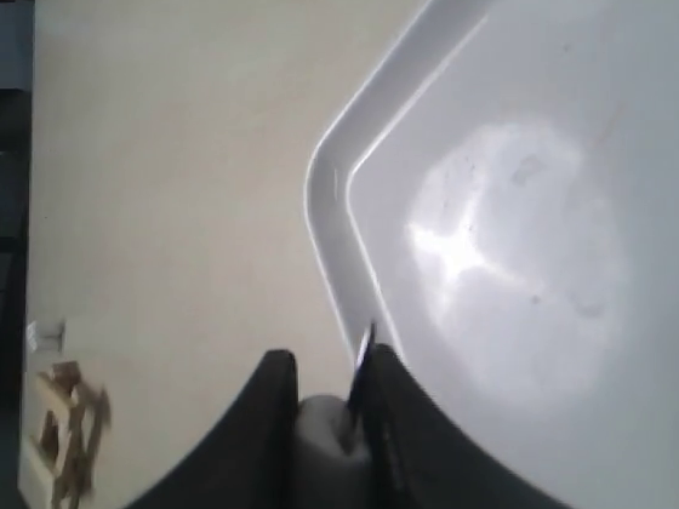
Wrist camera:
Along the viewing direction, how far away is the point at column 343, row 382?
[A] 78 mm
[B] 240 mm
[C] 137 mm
B
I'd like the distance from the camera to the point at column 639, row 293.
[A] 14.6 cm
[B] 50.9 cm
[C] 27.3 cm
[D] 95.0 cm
A
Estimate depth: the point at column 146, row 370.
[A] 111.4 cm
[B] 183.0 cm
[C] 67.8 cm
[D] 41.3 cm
D
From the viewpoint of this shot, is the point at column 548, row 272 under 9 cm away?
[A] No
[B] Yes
A
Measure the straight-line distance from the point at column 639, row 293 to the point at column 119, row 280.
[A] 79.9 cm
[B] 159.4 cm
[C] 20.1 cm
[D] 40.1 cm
D
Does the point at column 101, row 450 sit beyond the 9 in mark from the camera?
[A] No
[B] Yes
B
